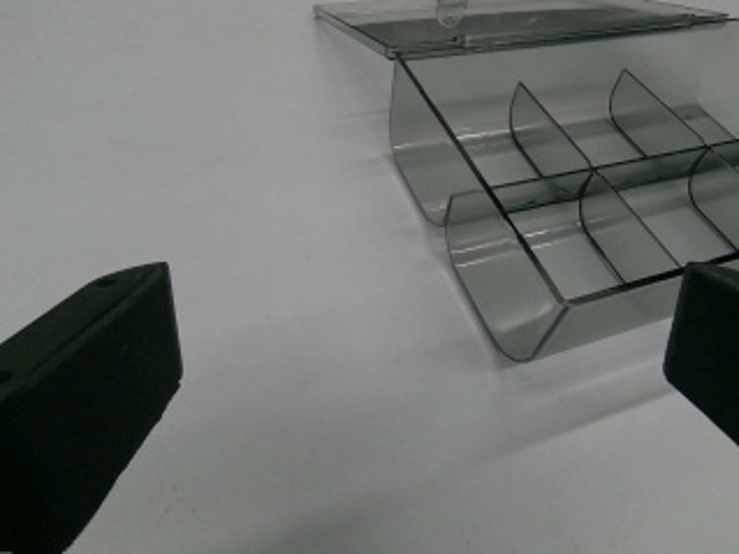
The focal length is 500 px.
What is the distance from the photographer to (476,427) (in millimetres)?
154

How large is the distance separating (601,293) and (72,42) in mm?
280

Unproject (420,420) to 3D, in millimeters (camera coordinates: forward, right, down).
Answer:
(155, 16, 44)

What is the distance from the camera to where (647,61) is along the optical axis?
24.4 cm

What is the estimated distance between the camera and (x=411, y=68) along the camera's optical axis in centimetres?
20.3

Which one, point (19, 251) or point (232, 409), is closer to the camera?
point (232, 409)

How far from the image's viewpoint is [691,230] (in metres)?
0.209

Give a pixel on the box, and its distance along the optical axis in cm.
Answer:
(642, 193), 21.3 cm

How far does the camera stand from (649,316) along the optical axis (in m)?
0.159

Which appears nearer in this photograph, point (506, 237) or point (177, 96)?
point (506, 237)

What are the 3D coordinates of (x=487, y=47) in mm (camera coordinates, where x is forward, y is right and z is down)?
(207, 49, -96)

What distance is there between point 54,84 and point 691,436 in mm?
300

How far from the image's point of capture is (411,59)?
7.89 inches

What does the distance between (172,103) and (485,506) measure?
0.709 feet

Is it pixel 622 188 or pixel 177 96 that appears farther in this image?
pixel 177 96

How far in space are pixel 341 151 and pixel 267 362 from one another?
107 mm

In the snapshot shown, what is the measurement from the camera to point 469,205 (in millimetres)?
165

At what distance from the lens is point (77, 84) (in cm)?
24.2
